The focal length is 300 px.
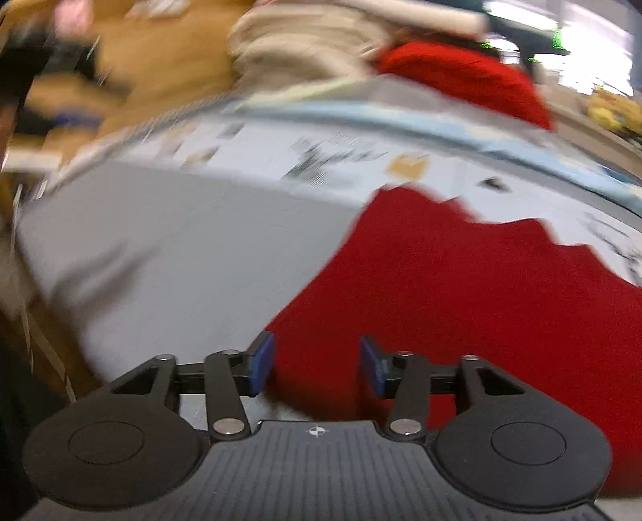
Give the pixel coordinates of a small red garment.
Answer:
(461, 289)

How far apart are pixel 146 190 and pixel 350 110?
1.943 ft

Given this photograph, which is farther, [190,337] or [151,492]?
[190,337]

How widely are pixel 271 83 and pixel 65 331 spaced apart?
1064 mm

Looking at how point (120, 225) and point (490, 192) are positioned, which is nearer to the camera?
point (120, 225)

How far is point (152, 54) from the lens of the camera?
0.701 metres

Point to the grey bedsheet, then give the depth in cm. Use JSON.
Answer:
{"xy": [192, 241], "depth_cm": 36.3}

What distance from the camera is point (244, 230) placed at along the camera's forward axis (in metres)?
0.376

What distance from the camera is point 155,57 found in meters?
0.720

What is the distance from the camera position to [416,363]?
0.089m

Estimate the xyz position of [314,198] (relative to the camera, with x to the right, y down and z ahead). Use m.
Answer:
(-0.008, -0.105, 0.437)

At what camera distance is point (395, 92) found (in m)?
0.768

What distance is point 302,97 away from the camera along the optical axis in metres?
0.820

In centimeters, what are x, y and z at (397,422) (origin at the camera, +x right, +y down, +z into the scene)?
(1.7, 3.4, 5.9)

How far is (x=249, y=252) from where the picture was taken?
34.5 centimetres

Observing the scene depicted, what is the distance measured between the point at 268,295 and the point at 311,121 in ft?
2.084

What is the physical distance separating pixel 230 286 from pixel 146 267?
125 mm

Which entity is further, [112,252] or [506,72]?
[506,72]

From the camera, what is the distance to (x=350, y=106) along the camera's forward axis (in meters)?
0.796
